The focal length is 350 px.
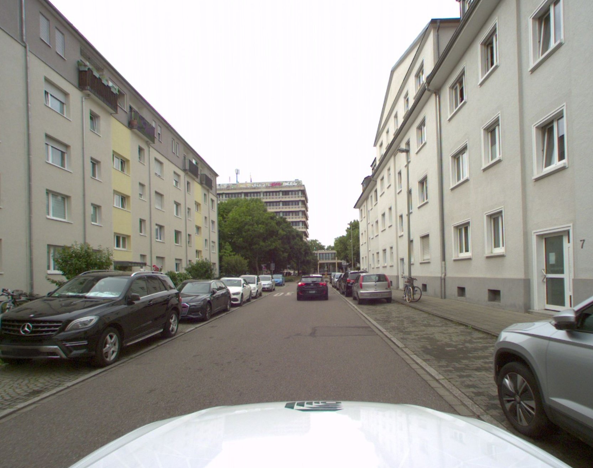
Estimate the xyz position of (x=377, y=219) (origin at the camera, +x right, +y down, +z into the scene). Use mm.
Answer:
(7969, -1276, 33616)

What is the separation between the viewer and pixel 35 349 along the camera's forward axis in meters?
5.76

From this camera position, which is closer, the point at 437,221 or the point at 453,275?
the point at 453,275

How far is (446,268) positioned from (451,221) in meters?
2.20

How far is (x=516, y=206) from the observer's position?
34.2 feet

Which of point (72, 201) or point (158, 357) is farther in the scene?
point (72, 201)

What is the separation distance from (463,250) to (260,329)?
978cm

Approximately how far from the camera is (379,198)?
3125cm

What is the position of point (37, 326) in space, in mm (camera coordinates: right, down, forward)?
(-4405, 1574, 5918)

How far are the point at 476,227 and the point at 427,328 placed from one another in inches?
238

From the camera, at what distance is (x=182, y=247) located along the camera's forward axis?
3505cm

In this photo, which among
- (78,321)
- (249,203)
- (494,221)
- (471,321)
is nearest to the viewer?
(78,321)

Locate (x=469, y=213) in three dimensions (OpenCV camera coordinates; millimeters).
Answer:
(6886, -801, 13575)

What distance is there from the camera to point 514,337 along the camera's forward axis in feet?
10.2

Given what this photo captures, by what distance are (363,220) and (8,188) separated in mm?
34476

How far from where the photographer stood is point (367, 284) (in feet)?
52.4

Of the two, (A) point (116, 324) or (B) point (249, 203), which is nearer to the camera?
(A) point (116, 324)

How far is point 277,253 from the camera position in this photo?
2600 inches

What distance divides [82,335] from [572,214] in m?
11.0

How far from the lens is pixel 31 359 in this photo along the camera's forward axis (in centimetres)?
608

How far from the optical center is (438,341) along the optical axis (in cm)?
724

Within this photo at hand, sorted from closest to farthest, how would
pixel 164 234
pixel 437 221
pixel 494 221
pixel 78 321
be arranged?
pixel 78 321 < pixel 494 221 < pixel 437 221 < pixel 164 234

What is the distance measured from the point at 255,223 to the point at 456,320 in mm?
55185
